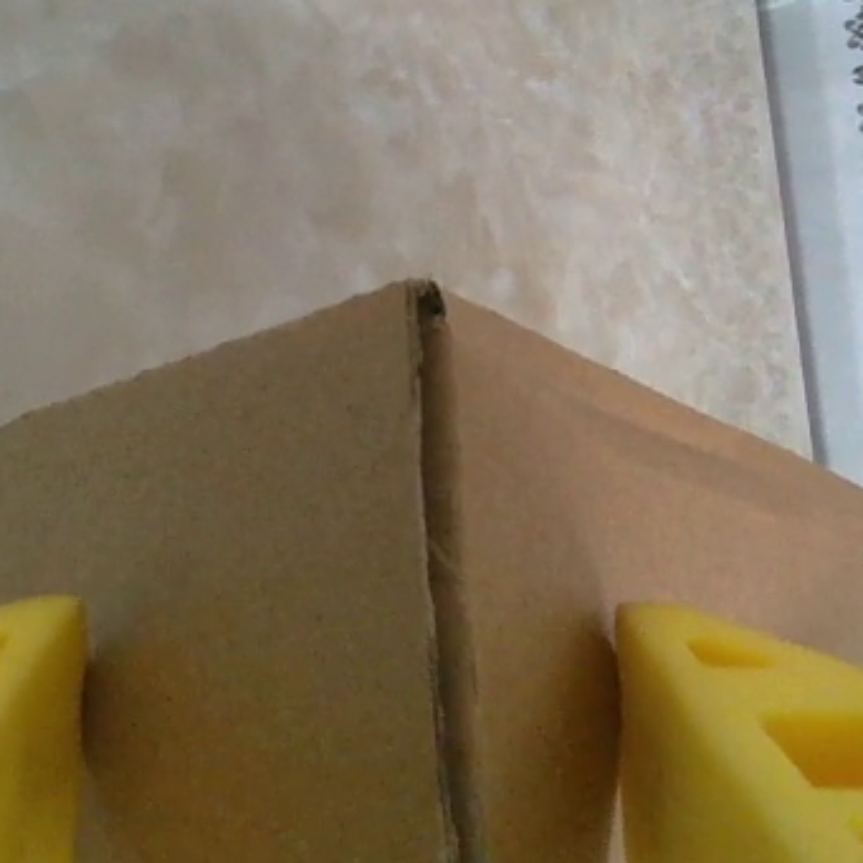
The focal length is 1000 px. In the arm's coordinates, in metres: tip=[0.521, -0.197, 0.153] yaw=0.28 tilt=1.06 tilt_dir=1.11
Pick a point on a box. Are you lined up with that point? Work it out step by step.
Box: at (431, 636)
Spot straight below the gripper: (346, 652)
Gap right in the image: about -0.012 m (measured parallel to the ground, though from here the point appears right of the landing spot)
Gap up in the image: about 0.004 m
Image right, in the arm's axes = (cos(yaw), sin(yaw)) = (cos(0.28), sin(0.28)) = (0.961, 0.276)
Image up, in the arm's axes = (-sin(yaw), cos(yaw)) = (-0.276, 0.961)
Move = gap right * image right + gap up * image up = -0.012 * (0.961, 0.276) + 0.004 * (-0.276, 0.961) = (-0.013, 0.001) m
New position = tip + move = (0.521, -0.197) + (-0.013, 0.001) = (0.508, -0.196) m
Length of the move = sqrt((-0.013)^2 + 0.001^2) = 0.013 m
Lined up (within 0.02 m)? 0.013 < 0.02, so yes
